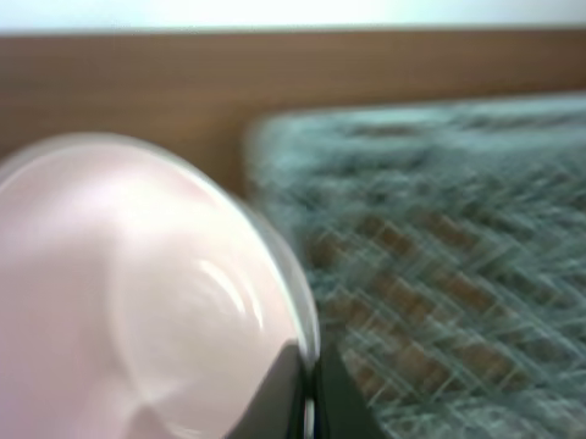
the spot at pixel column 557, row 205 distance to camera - 37.4 cm.
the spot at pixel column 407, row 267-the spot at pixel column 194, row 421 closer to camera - The spot at pixel column 194, row 421.
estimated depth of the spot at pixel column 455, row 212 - 36.6 cm.
